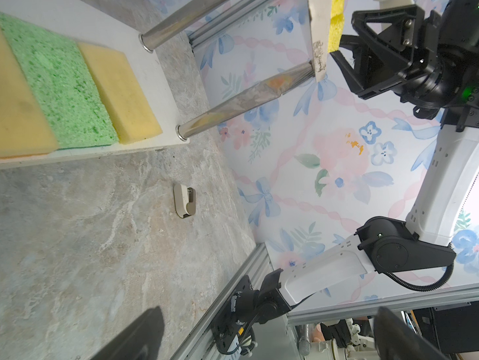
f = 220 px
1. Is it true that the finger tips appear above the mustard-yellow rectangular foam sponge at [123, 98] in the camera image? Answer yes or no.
No.
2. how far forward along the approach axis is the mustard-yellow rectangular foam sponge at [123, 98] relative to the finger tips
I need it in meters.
About 0.256 m.
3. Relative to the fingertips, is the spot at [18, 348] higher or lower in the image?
Lower.
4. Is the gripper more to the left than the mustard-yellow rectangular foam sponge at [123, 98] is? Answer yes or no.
No
